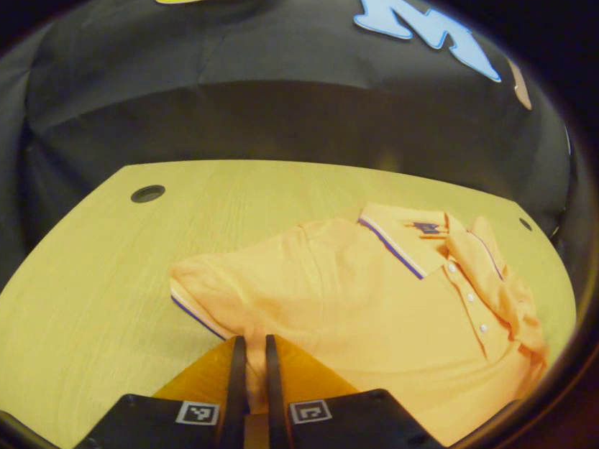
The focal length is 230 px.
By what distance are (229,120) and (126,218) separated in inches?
11.20

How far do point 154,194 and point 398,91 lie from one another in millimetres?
517

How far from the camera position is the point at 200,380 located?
0.238ft

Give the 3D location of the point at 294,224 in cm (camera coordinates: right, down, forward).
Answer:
(-0.6, 0.0, 29.4)

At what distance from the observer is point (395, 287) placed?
213 mm

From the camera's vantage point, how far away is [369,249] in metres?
0.24

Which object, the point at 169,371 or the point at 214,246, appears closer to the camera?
the point at 169,371

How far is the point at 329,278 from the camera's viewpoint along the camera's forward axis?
0.668 ft

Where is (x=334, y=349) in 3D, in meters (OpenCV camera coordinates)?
(0.031, 0.107, 0.152)

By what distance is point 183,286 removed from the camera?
0.16m

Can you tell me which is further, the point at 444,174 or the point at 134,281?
the point at 444,174

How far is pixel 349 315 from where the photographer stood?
7.04 inches

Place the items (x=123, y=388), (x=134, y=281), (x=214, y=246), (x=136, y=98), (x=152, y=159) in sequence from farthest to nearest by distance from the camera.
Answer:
(x=152, y=159)
(x=136, y=98)
(x=214, y=246)
(x=134, y=281)
(x=123, y=388)

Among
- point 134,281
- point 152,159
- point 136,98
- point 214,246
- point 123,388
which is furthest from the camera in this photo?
point 152,159

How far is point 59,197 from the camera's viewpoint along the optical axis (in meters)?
0.40

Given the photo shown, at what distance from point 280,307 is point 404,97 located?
49.2cm

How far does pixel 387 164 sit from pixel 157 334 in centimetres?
54.4

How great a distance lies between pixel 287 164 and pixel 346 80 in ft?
0.78

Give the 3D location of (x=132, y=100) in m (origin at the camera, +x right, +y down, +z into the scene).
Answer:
(-0.318, -0.304, 0.313)

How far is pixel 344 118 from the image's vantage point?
0.42m

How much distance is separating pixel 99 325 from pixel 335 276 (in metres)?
0.23

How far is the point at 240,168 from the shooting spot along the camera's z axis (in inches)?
16.74

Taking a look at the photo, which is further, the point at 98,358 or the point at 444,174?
the point at 444,174
